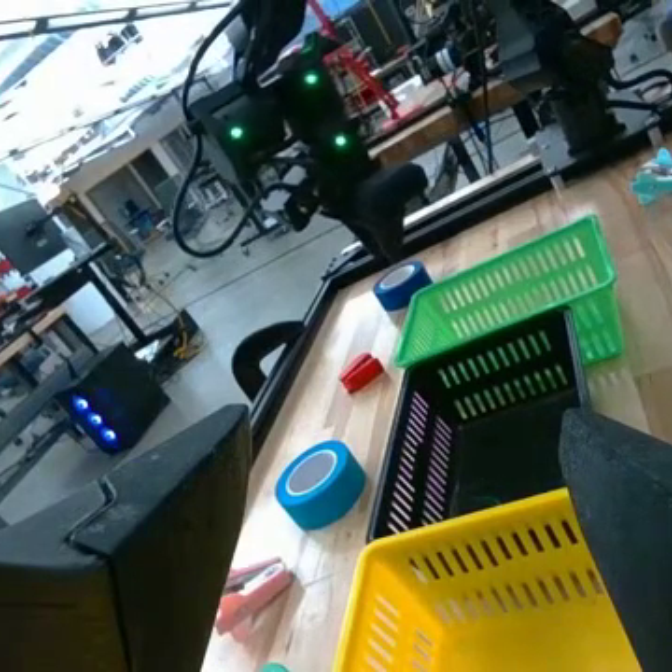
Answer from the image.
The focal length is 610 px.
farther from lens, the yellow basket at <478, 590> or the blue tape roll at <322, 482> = blue tape roll
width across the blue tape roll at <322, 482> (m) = 0.058
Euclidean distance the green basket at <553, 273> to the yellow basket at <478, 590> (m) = 0.268
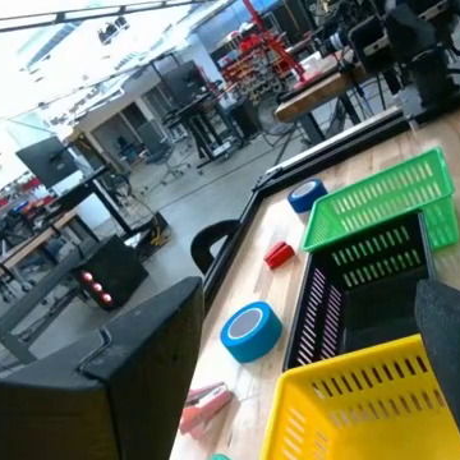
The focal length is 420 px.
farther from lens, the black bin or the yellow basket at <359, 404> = black bin
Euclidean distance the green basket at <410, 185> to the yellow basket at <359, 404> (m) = 0.268
